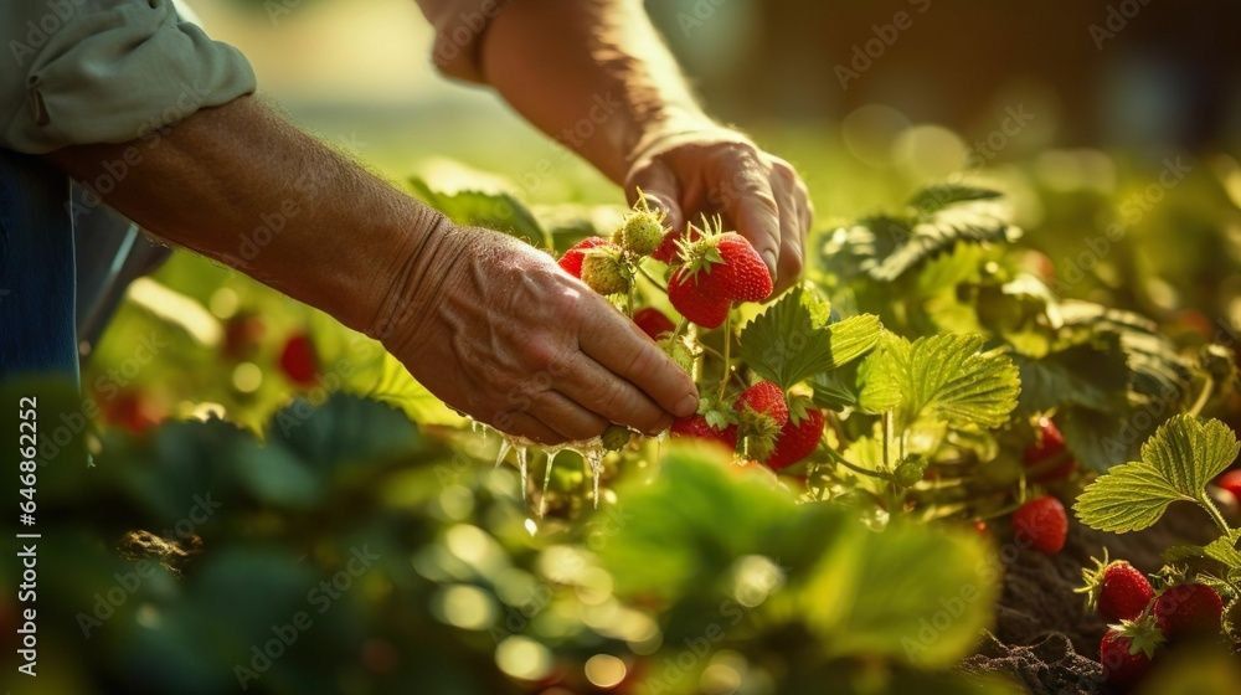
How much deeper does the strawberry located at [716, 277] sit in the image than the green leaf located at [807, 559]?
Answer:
10.1 inches
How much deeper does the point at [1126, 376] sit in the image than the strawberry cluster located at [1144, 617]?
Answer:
9.4 inches
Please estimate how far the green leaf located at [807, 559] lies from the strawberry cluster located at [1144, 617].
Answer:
12.7 inches
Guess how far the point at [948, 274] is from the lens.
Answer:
50.5 inches
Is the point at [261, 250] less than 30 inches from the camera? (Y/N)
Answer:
N
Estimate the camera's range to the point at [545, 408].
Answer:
39.3 inches
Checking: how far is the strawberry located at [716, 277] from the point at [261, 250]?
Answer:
9.0 inches
